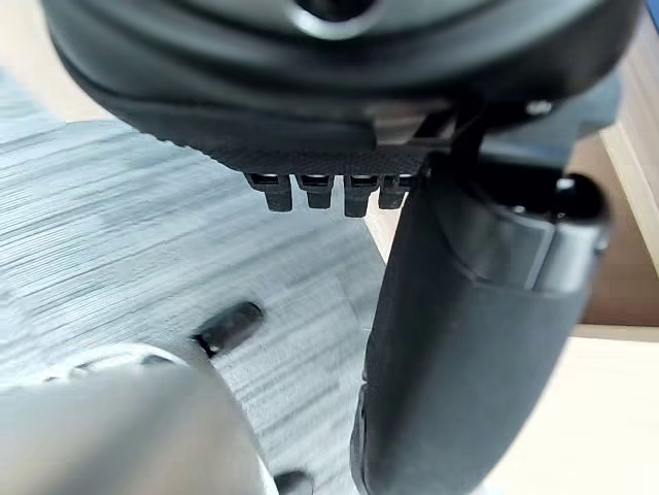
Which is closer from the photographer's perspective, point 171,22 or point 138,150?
point 171,22

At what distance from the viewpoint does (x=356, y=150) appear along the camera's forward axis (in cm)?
6.0

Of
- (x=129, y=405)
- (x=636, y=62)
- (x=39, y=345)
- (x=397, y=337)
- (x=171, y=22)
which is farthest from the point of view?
(x=39, y=345)

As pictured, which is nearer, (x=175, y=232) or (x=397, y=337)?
(x=397, y=337)

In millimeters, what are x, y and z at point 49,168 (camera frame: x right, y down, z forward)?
(-501, -158, 523)

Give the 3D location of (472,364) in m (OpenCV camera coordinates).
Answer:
(0.022, 0.018, 0.053)

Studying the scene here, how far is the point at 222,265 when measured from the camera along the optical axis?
1.923 feet

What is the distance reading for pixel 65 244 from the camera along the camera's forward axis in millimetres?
516

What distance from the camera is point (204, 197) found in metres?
0.591

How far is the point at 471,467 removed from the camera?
0.064 meters

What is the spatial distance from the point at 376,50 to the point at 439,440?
6.7 cm

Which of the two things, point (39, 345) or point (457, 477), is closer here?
point (457, 477)

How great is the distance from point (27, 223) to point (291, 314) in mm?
464

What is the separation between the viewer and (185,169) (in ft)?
1.925

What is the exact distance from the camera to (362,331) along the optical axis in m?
0.666

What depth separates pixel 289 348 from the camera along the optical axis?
61.0 centimetres

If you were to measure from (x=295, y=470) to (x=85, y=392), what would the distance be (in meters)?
0.554

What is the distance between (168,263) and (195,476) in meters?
0.505

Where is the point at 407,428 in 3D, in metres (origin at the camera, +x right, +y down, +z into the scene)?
(0.013, 0.033, 0.062)

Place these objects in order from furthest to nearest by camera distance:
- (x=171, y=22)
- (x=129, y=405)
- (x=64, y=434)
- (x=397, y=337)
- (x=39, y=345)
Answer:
(x=39, y=345), (x=129, y=405), (x=64, y=434), (x=397, y=337), (x=171, y=22)

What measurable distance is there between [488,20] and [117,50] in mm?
49

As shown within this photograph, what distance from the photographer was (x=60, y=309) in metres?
0.503

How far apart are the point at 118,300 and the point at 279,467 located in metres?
0.417
